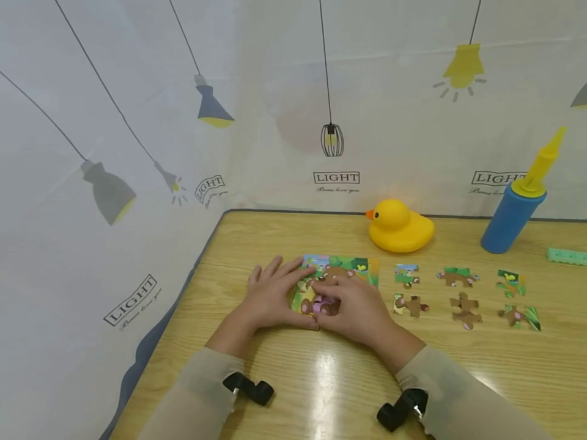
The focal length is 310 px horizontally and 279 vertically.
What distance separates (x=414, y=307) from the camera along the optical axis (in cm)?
50.6

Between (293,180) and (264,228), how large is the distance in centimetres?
14.4

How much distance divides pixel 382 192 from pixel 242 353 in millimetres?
413

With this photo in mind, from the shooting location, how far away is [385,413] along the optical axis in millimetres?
393

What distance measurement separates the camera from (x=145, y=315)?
19.91 inches

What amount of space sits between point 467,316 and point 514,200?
21.3cm

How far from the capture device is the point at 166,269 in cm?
53.9

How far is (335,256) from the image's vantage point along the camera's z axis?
604 mm

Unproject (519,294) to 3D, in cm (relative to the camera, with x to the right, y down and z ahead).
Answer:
(37.0, 13.5, 49.4)

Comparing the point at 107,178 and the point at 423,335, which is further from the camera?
the point at 423,335

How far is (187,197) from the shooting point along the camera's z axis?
59.3 cm

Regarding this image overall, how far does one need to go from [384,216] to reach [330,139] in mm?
186

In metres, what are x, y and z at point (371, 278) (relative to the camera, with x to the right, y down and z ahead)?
(0.144, 0.119, 0.557)

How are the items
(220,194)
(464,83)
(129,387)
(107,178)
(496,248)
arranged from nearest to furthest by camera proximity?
1. (107,178)
2. (464,83)
3. (129,387)
4. (496,248)
5. (220,194)

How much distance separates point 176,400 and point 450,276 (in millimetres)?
473

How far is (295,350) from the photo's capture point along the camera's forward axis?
0.491 metres

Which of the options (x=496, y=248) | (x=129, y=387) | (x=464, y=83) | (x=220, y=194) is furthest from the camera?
(x=220, y=194)

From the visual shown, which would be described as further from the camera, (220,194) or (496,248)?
(220,194)

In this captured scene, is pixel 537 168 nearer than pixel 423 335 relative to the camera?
Yes

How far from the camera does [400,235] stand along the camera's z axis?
56.7cm

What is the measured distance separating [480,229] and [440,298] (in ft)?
0.653

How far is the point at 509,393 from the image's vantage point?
0.403 m

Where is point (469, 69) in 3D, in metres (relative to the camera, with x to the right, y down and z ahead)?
(0.242, -0.230, 0.417)
